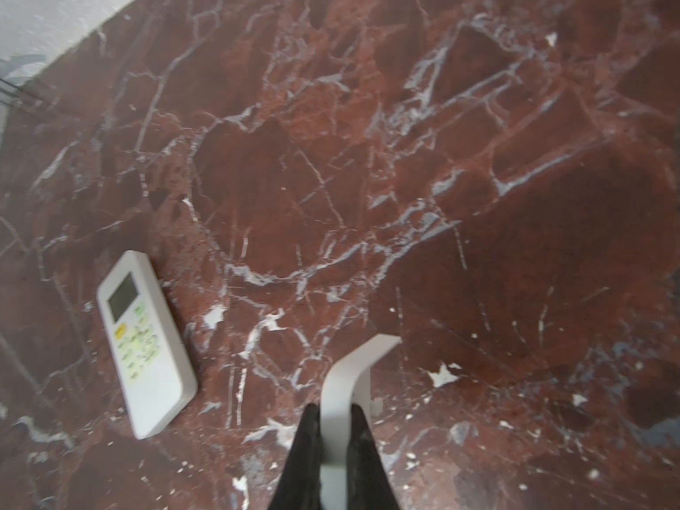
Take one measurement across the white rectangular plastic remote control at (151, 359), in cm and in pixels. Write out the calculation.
Physical span ≈ 13.5 cm
Edge pixels: (123, 254), (169, 422)
Span in pixels = √((169 - 123)² + (422 - 254)²) = 174 px
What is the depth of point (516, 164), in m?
0.15
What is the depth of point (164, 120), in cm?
29.5
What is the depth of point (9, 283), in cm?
39.2
